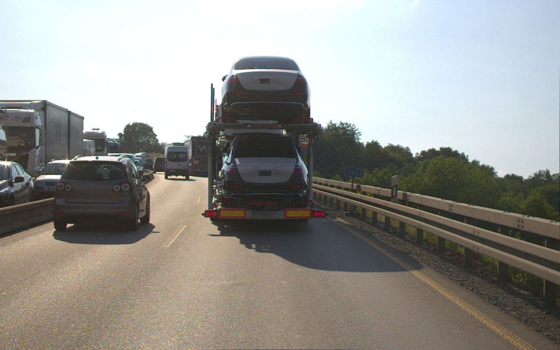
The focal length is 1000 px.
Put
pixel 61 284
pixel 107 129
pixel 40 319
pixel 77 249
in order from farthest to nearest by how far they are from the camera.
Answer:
pixel 107 129 → pixel 77 249 → pixel 61 284 → pixel 40 319

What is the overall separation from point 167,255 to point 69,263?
6.18 ft

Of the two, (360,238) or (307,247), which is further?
(360,238)

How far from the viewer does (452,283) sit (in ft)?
41.4

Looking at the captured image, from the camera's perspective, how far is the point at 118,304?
10.5 m

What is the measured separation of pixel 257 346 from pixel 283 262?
275 inches

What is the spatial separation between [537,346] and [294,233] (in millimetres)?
12603

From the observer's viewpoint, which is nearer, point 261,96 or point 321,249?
point 321,249

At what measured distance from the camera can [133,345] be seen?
8.26 m

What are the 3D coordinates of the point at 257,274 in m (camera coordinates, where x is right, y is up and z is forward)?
(-0.27, -1.37, 13.43)

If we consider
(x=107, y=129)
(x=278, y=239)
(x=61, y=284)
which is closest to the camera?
(x=61, y=284)

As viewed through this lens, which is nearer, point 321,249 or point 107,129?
point 321,249

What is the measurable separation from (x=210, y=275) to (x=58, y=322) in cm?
409

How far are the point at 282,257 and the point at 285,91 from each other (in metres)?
5.39

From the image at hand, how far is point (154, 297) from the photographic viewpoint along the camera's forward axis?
11.1 meters

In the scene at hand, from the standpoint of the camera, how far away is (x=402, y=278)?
1308 cm

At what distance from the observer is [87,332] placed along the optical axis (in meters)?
8.80

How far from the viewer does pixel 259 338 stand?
8.66m

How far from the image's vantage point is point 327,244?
1821cm

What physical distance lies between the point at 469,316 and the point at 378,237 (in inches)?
397

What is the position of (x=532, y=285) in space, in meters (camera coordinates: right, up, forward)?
(3.08, -1.38, 12.12)

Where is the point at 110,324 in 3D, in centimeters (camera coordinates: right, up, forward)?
(-155, -140, 922)

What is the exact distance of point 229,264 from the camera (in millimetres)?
14631
